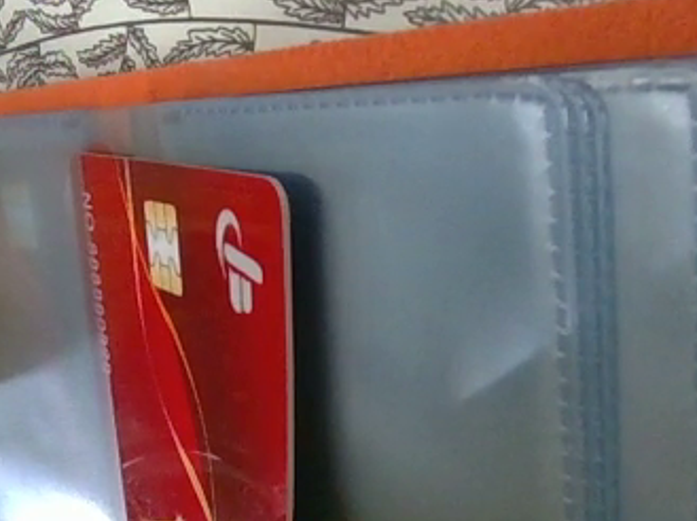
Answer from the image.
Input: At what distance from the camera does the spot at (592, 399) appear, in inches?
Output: Looks like 2.8 in.
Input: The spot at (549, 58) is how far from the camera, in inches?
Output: About 2.9 in from the camera.
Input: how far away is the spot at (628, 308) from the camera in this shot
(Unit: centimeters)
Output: Looks like 6.8 cm.
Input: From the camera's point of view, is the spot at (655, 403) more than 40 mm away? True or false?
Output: True
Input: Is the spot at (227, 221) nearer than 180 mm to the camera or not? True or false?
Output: True
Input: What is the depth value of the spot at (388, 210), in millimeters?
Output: About 80 mm from the camera.
